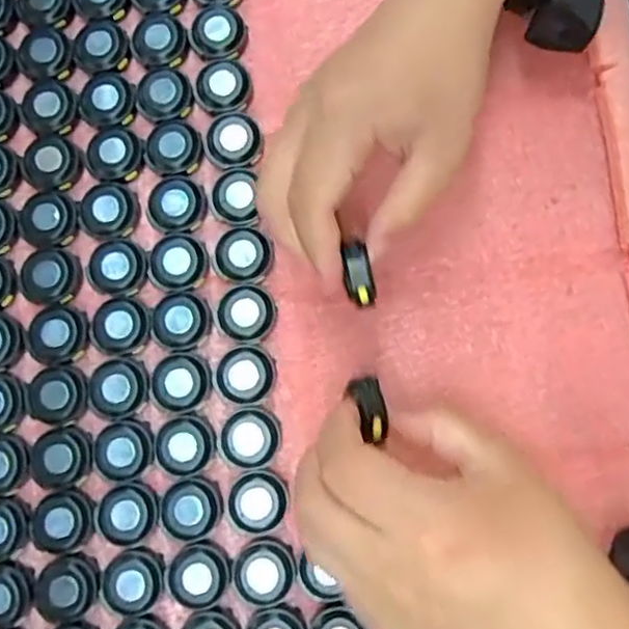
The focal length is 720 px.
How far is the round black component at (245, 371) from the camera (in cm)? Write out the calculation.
Endpoints: (215, 374), (274, 374)
Real span ≈ 2.9 cm
Span in the image = 274 - 215 = 59 px
Distance from the camera = focal length * real span / span in the image = 720 * 2.9 / 59 = 35.4 cm
